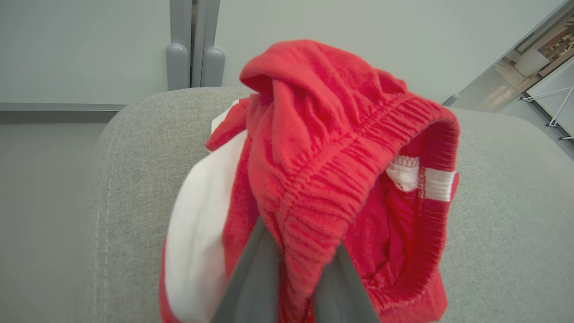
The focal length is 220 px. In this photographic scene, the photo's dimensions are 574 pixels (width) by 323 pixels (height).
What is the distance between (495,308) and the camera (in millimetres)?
165

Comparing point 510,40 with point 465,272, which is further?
point 510,40

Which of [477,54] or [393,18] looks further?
[477,54]

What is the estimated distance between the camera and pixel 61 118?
1.640 ft

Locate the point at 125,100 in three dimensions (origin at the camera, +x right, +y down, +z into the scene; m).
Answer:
(-0.359, -0.169, 0.476)

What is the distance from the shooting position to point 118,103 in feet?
1.561

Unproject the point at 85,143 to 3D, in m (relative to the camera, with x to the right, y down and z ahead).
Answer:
(-0.480, -0.079, 0.503)

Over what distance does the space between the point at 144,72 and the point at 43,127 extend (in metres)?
0.300

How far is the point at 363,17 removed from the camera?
48.9 centimetres

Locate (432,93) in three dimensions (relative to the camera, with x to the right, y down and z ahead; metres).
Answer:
(0.545, -0.313, 0.809)

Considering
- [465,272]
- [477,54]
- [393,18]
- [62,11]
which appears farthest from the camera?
[477,54]

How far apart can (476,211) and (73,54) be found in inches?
25.72

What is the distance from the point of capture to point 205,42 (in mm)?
438

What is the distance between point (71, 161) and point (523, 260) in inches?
30.52

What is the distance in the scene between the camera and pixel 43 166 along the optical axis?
44.4 centimetres

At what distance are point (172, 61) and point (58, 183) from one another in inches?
13.80

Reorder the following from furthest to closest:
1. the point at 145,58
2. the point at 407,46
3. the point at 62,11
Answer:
the point at 407,46 > the point at 145,58 > the point at 62,11

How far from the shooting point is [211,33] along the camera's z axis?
42.8 cm

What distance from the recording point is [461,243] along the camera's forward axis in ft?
0.631

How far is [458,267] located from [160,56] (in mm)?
565

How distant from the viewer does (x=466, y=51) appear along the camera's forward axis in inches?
25.94

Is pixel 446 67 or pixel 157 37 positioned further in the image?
pixel 446 67

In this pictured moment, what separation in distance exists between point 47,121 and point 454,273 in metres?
0.806
